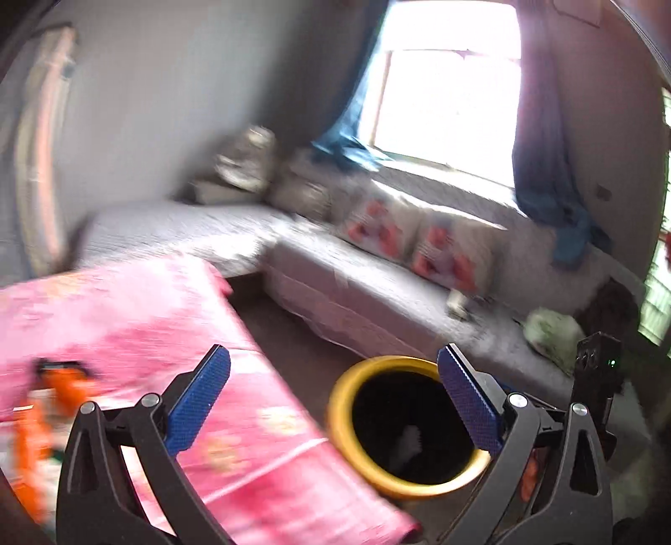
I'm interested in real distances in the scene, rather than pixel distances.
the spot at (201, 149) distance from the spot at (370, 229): 140.9 cm
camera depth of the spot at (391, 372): 43.2 cm
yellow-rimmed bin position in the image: (348, 453)
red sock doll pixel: Can't see any red sock doll
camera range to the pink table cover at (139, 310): 35.7 cm
